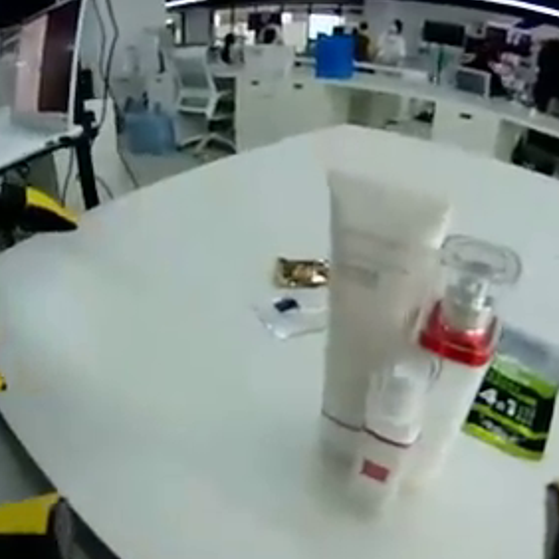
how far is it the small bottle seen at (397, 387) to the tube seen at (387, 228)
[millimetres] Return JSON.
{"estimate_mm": 72}
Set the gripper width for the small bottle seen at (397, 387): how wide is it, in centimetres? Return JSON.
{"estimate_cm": 2.7}
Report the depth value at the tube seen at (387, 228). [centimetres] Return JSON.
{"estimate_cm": 18.5}
